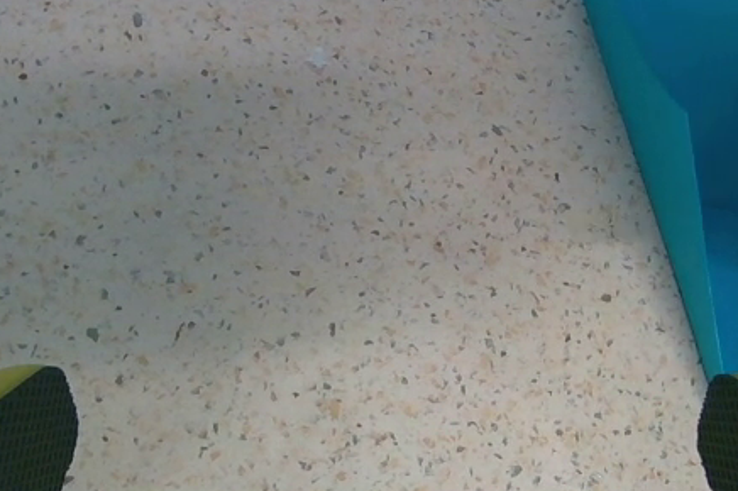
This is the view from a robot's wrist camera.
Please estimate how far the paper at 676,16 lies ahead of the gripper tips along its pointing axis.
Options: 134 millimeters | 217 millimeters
217 millimeters
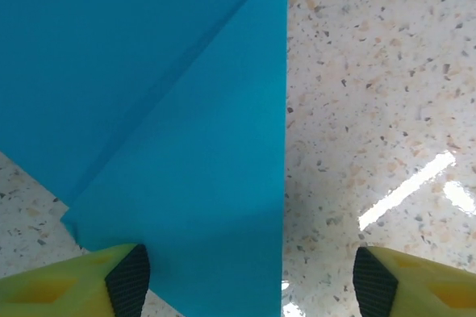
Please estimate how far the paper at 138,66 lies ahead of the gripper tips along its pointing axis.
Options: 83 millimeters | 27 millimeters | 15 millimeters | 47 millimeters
47 millimeters
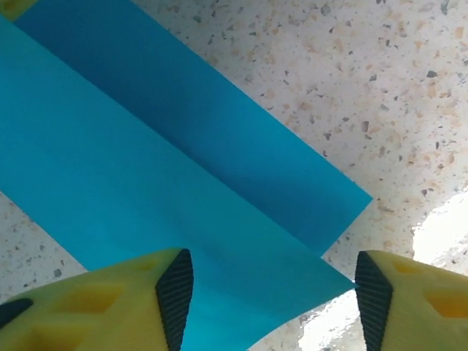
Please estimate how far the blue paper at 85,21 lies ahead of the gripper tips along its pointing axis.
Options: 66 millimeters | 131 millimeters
66 millimeters
